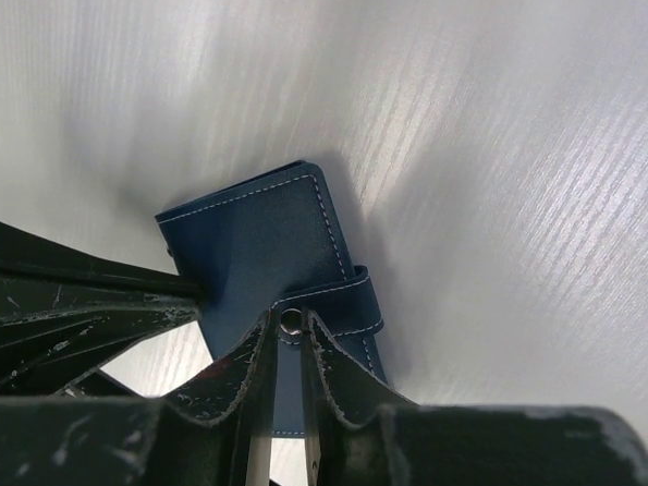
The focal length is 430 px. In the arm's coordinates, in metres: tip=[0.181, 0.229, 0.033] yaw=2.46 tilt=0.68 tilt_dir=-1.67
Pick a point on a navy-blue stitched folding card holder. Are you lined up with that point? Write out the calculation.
Navy-blue stitched folding card holder: at (261, 242)
Spot straight below the gripper: (295, 313)
Offset right in the image ≈ -0.018 m
Offset up in the image ≈ 0.022 m
Image right, in the arm's axes = (cos(yaw), sin(yaw)) = (cos(2.46), sin(2.46)) = (-0.777, 0.630)
Image up, in the arm's axes = (-sin(yaw), cos(yaw)) = (-0.630, -0.777)
Move = offset right × image right + offset up × image up = -0.018 × (-0.777, 0.630) + 0.022 × (-0.630, -0.777) = (0.000, -0.028) m
New position = tip + move = (0.181, 0.229) + (0.000, -0.028) = (0.181, 0.201) m
Distance to move = √(0.000² + (-0.028)²) = 0.028 m
Lined up (within 0.02 m)? 0.028 ≥ 0.02, so no
